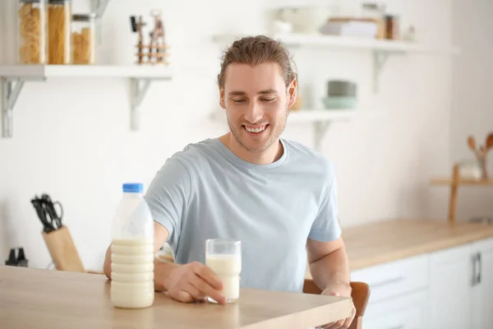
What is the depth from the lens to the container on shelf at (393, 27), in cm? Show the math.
Edge pixels: (392, 14), (392, 39)
Physical size across the line of sight ≈ 13.4 cm
Size in the image = 39 - 14 = 25 px
Focal length ≈ 860 px
Distance = focal length * physical size / size in the image = 860 * 13.4 / 25 = 461.0 cm
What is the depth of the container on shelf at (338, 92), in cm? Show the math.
Edge pixels: (323, 99), (356, 99)
Physical size across the line of sight ≈ 16.6 cm
Size in the image = 356 - 323 = 33 px
Distance = focal length * physical size / size in the image = 860 * 16.6 / 33 = 432.6 cm
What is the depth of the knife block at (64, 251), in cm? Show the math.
Edge pixels: (62, 226), (81, 272)
Physical size across the line of sight ≈ 17.4 cm
Size in the image = sqrt((81 - 62)^2 + (272 - 226)^2) = 50 px
Distance = focal length * physical size / size in the image = 860 * 17.4 / 50 = 299.3 cm
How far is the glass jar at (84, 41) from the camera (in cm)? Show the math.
Edge pixels: (83, 13), (83, 64)
Physical size across the line of sight ≈ 17.8 cm
Size in the image = 64 - 13 = 51 px
Distance = focal length * physical size / size in the image = 860 * 17.8 / 51 = 300.2 cm
